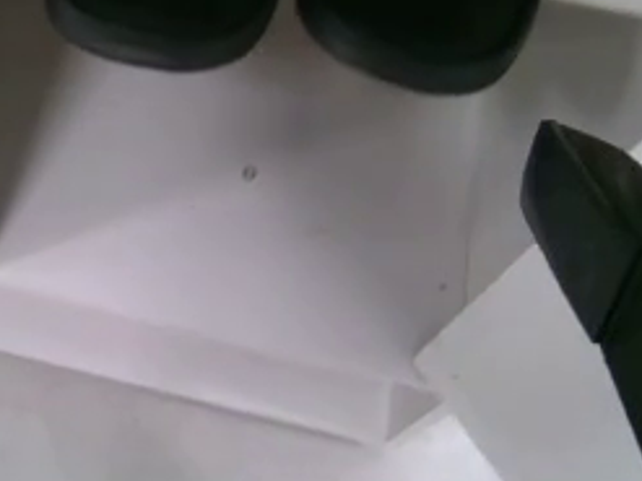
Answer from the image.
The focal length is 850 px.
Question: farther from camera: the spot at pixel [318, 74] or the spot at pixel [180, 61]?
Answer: The spot at pixel [318, 74] is deeper.

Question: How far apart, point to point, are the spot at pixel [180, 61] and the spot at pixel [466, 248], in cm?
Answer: It comes to 25.8 cm.

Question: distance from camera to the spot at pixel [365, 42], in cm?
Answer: Its depth is about 24.3 cm.

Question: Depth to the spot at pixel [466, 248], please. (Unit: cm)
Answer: Looks like 47.0 cm.

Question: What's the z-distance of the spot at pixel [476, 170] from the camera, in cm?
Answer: I'd estimate 48.7 cm.

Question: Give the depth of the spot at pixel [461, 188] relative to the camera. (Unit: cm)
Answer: 48.1 cm, roughly.

